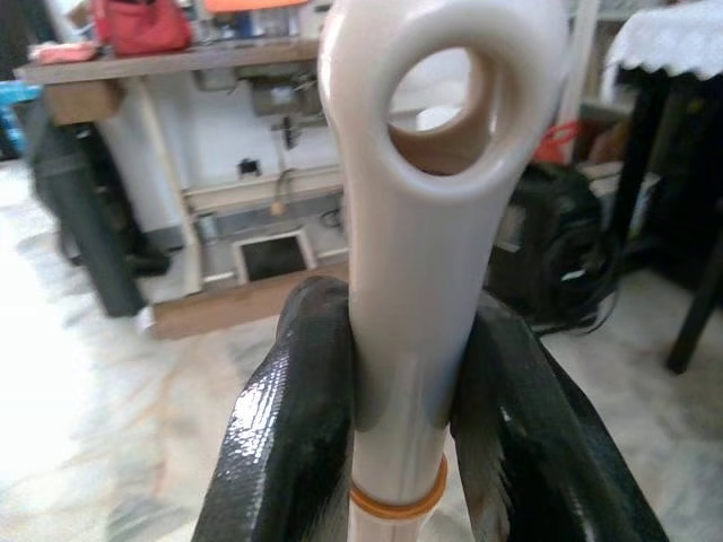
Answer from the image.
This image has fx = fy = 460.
Judge whether the spot at pixel (x=547, y=102) lies more than 4.5 inches away from the camera. True or false?
=> false
What margin of depth does the spot at pixel (x=167, y=43) have over the spot at pixel (x=384, y=186) in inches?
=> 39.9 inches
How far is the spot at pixel (x=452, y=381) from where the picture was taken in inches?
=> 3.1 inches
Tell me the distance from the camera to the spot at pixel (x=365, y=405). Give it in inches.
=> 3.2 inches
Give the depth of the spot at pixel (x=437, y=294) relative to the camera. Give it in inches.
=> 2.6 inches
What distance is the spot at pixel (x=383, y=367) from the camera at in inches?
=> 3.0 inches
Please compute the straight-line distance between the spot at pixel (x=383, y=367) and the spot at pixel (x=384, y=186). Give it in inches.
=> 1.2 inches
